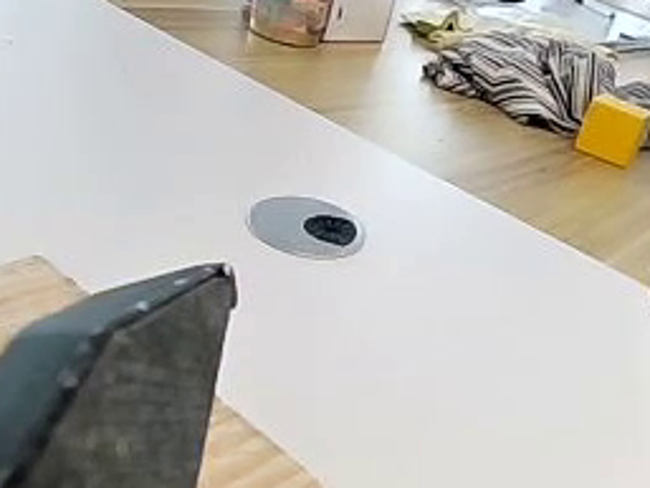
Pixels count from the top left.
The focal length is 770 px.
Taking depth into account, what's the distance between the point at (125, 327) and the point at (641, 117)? 24.4 in.
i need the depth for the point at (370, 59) 30.2 in.
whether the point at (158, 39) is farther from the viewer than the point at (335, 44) No.
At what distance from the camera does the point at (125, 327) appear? 3.0 in.
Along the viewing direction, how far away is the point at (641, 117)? 24.3 in.
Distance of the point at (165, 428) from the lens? 3.3 in.
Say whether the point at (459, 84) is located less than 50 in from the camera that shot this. Yes.
